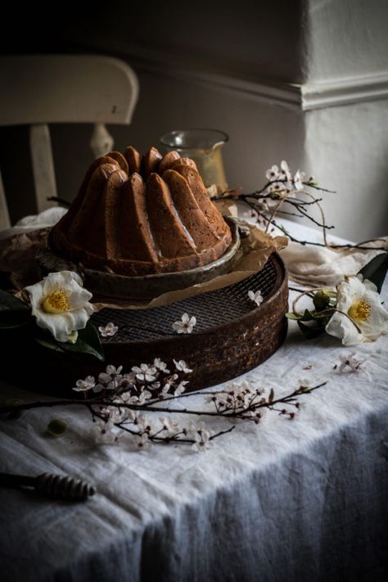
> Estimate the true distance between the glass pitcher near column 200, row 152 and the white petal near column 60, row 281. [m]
About 0.565m
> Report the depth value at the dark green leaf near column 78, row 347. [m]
About 1.071m
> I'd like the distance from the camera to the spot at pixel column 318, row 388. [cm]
About 112.1cm
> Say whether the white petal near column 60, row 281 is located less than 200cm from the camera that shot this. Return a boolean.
True
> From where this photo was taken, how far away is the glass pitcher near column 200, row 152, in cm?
About 159.4cm
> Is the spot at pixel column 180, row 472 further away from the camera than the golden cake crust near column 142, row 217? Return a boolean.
False
